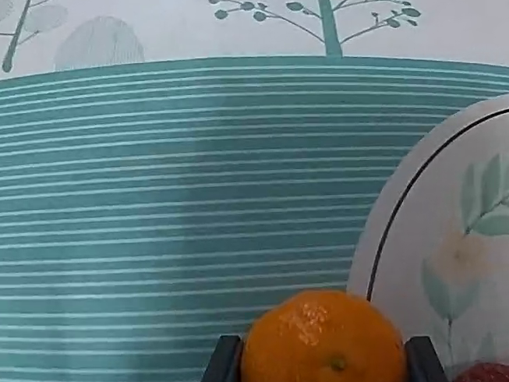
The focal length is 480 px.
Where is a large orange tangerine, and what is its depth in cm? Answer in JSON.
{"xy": [323, 371], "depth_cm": 9.6}
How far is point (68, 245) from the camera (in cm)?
13.5
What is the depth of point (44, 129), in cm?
14.5
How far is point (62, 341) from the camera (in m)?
0.126
